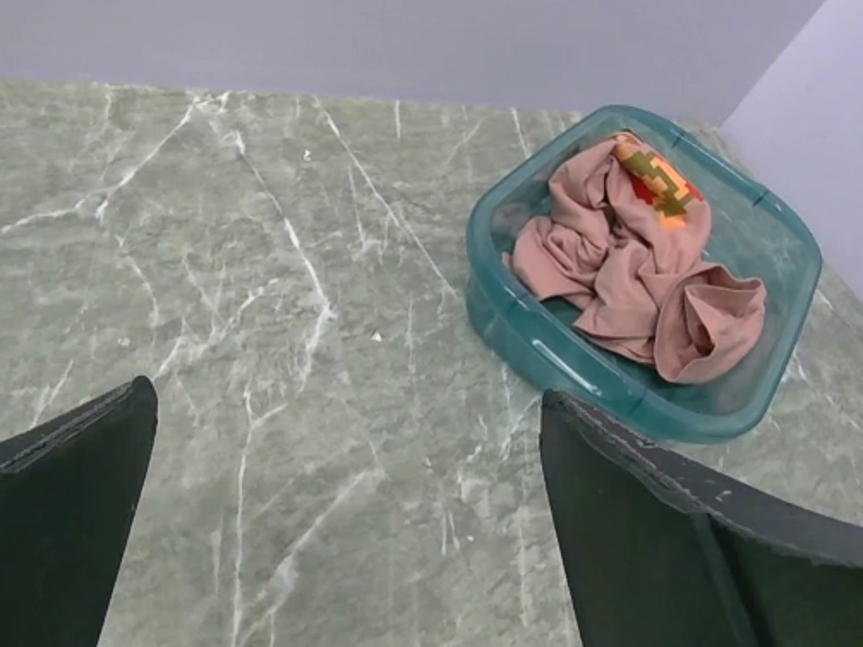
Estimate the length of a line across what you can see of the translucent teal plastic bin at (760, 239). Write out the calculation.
Real span ≈ 27.3 cm
Opposite edges: (481, 200), (797, 338)
Span in pixels = √((797 - 481)² + (338 - 200)²) = 345 px
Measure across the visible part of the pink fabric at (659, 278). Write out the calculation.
Real span ≈ 19.6 cm
Opposite edges: (552, 206), (754, 343)
Span in pixels = √((754 - 552)² + (343 - 206)²) = 244 px
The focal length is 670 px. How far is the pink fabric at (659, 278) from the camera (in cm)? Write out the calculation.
Depth = focal length · real span / span in pixels = 670 · 19.6 / 244 = 53.8 cm
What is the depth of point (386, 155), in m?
0.639
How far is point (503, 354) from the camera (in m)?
0.508
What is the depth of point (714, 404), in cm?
51.1
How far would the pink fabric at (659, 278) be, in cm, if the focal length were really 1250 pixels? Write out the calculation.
Depth = focal length · real span / span in pixels = 1250 · 19.6 / 244 = 100.4 cm
